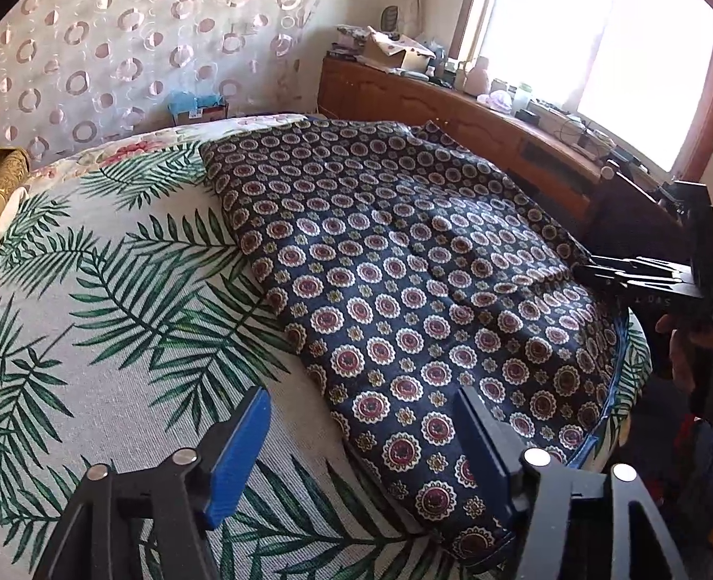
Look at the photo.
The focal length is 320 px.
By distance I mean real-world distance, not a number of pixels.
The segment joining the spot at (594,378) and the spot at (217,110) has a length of 190.0cm.
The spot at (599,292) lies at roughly 22.1cm from the camera.
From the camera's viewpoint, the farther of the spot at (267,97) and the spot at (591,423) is the spot at (267,97).
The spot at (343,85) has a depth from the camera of 173.0cm.
